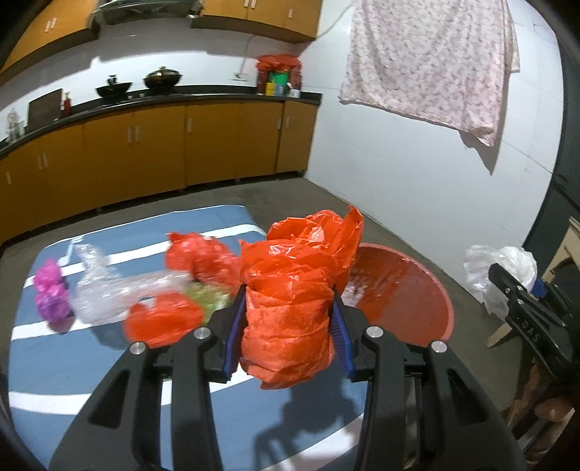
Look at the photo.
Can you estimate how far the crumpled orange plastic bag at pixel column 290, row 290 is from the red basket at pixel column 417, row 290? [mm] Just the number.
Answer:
441
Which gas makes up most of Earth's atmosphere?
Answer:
Nitrogen
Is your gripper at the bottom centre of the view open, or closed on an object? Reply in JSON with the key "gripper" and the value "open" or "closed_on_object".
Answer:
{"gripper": "closed_on_object"}
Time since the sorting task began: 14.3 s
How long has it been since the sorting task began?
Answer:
14.3 s
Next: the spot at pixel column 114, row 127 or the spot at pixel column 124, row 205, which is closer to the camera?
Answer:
spot at pixel column 114, row 127
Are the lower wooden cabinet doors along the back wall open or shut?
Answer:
Shut
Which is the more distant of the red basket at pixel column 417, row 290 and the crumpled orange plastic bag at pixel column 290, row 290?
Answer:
red basket
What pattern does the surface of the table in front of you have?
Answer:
It has wide blue and white stripes.
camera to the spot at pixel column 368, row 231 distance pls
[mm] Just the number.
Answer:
1498
